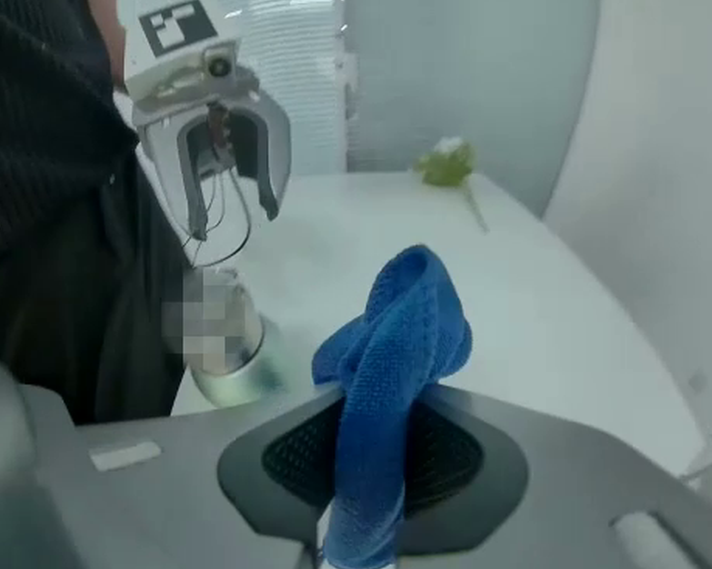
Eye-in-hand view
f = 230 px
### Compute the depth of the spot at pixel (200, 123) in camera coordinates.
roughly 140 mm

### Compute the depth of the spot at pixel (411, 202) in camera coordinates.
roughly 477 mm

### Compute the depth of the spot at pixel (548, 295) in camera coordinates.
roughly 271 mm

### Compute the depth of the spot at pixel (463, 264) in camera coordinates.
roughly 330 mm

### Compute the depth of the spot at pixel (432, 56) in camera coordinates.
roughly 574 mm

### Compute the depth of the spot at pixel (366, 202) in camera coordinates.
roughly 482 mm

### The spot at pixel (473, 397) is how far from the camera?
roughly 78 mm

